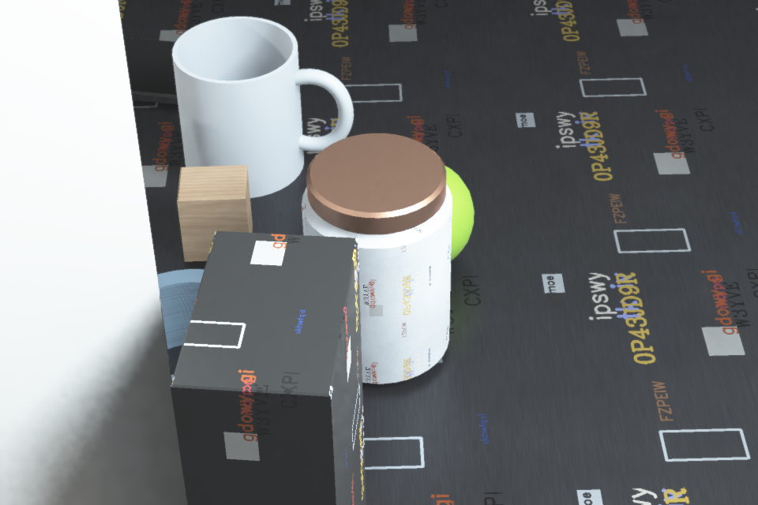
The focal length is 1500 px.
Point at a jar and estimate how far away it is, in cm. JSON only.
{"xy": [394, 245], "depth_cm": 79.3}
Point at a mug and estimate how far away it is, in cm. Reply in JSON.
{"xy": [249, 106], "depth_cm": 95.6}
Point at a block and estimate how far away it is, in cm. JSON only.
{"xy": [212, 206], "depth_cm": 92.3}
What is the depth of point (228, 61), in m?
1.022
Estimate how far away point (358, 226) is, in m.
0.788
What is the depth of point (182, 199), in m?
0.919
